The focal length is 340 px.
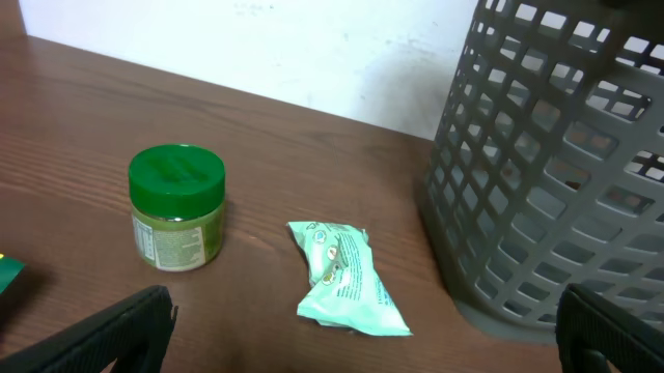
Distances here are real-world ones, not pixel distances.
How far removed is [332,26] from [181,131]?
28.2 cm

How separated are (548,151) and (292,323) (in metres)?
0.212

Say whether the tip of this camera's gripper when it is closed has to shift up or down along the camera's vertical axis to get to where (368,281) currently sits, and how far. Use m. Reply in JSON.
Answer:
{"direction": "down", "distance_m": 0.036}

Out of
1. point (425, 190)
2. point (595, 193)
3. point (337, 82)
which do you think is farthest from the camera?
point (337, 82)

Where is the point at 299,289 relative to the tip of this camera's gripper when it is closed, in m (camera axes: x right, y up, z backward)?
(-0.029, -0.053, -0.190)

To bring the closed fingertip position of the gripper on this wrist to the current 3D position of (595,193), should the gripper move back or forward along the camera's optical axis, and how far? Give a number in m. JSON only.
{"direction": "forward", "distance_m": 0.089}

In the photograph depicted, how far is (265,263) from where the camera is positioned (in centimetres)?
29.9

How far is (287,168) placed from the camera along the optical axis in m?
0.433

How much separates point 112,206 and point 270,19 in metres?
0.374

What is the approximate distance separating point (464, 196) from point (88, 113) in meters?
0.458

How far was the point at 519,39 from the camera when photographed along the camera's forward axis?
0.775 ft

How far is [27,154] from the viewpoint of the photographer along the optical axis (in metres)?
0.337

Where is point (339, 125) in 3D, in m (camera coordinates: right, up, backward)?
(0.008, 0.104, -0.574)

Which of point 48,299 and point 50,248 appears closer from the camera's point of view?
point 48,299

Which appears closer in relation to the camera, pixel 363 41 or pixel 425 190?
pixel 425 190

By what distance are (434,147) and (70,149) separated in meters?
0.398

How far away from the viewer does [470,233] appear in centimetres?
28.1

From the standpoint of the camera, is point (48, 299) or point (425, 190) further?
point (425, 190)

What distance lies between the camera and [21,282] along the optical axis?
233 mm

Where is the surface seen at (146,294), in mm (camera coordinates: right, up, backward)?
(-47, -27, -84)

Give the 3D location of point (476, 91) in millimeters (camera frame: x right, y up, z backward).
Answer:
(123, 83, -291)

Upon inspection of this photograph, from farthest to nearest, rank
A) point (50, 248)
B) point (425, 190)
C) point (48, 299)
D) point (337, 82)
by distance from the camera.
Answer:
point (337, 82)
point (425, 190)
point (50, 248)
point (48, 299)

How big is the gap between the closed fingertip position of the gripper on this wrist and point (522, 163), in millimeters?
184

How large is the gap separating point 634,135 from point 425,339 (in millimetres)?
201

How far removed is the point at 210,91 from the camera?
22.05 inches

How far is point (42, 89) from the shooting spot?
0.444m

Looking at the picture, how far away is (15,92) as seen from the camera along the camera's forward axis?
0.422 m
